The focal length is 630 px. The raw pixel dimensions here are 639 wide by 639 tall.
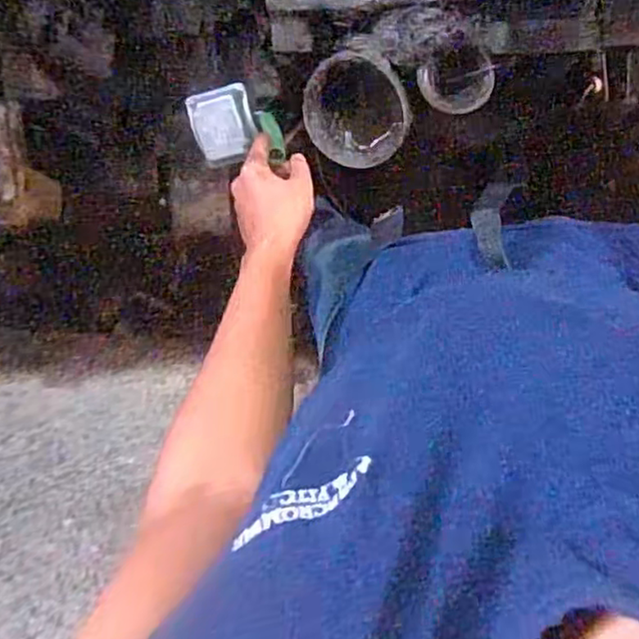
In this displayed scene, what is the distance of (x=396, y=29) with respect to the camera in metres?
0.612

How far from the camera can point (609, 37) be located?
588 millimetres

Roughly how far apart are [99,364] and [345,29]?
991 mm

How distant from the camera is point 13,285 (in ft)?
4.863

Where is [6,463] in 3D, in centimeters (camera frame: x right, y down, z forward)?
(-44.0, 18.0, 114.1)

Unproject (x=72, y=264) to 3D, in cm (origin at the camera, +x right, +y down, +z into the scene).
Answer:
(-49.4, -15.2, 148.5)

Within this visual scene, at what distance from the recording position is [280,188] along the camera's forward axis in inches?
23.55

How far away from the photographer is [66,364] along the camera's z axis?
1.459 metres

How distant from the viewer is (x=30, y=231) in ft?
4.848

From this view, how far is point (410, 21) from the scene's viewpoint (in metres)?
0.604

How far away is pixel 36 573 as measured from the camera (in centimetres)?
89.8

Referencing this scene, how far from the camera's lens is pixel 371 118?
2.213 ft

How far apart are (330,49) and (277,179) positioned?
6.52 inches

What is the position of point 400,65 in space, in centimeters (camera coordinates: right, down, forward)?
(8.8, -27.6, 62.8)
